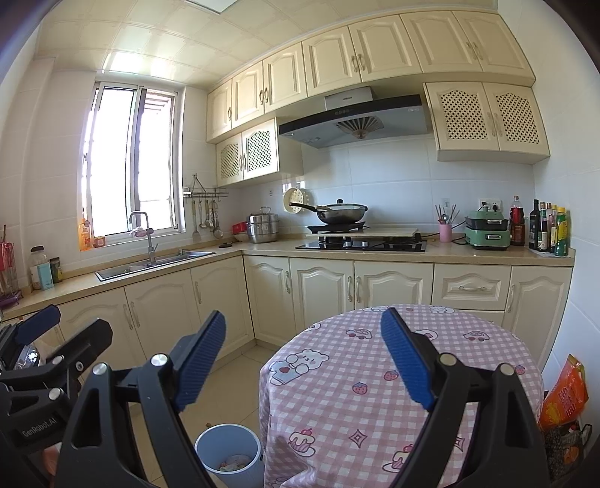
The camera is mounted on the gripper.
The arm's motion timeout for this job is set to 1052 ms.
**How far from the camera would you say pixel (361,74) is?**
Estimated at 41.5 inches.

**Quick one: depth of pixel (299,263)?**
It's about 53.7 inches away.

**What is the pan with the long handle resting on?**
The pan is on the stove, under the range hood.

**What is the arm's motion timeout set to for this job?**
1052 ms

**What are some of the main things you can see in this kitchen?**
Cabinets, range hood, pan, stove, sink, window, table, bucket, bottles

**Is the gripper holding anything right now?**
No, the blue-tipped grippers are open and not holding anything.

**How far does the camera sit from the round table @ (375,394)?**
Estimated at 12.7 inches.

